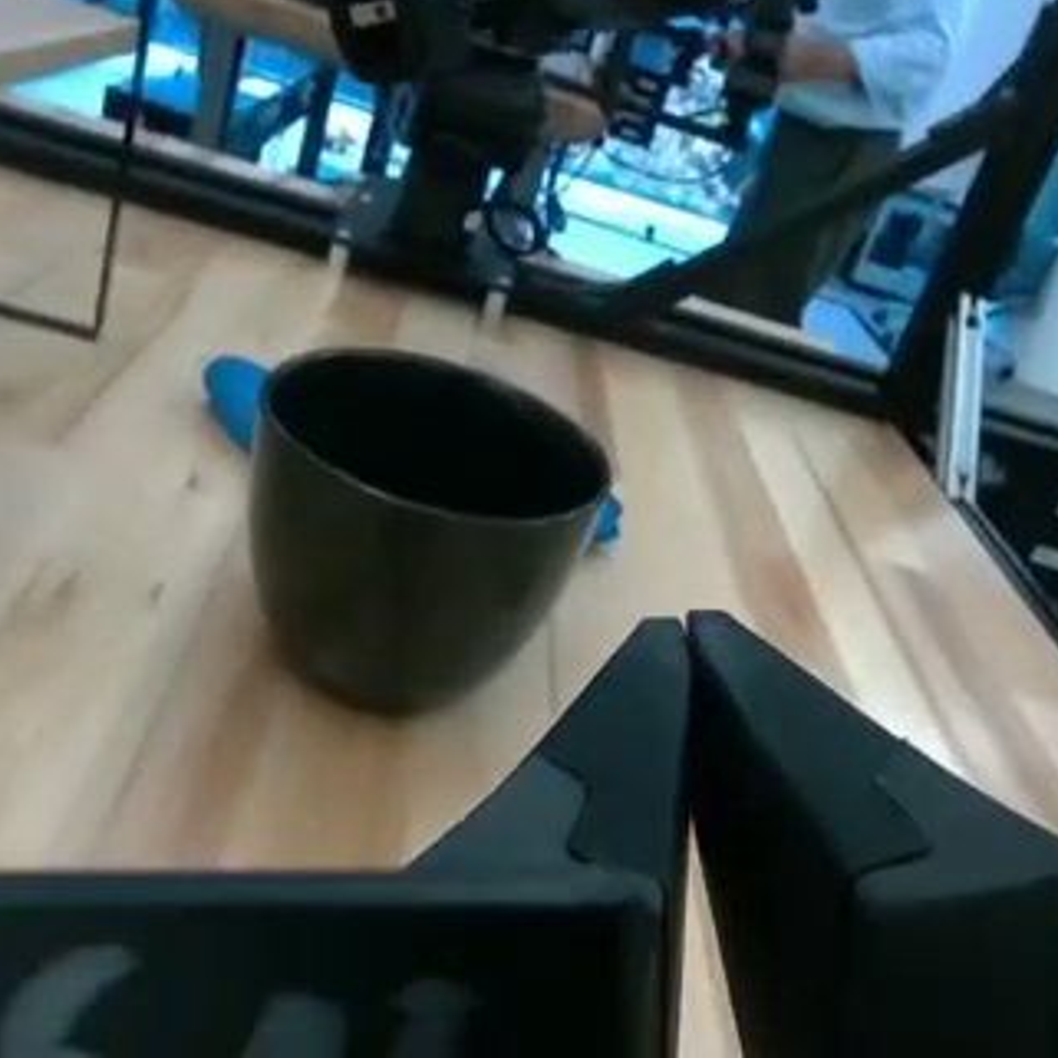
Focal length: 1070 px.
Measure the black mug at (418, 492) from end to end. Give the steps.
Physical size ≈ 12.2 cm
Edge pixels: (348, 704), (461, 366)
Size in the image = √((461 − 348)² + (704 − 366)²) = 356 px
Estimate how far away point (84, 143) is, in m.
0.71
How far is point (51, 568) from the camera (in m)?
0.35
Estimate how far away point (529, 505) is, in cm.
37.4
